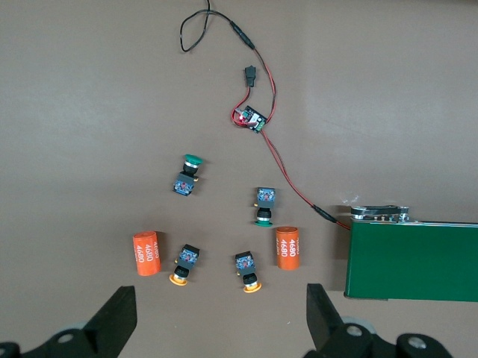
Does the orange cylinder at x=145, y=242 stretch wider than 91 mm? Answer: no
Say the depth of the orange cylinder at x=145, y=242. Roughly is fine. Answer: 577 mm
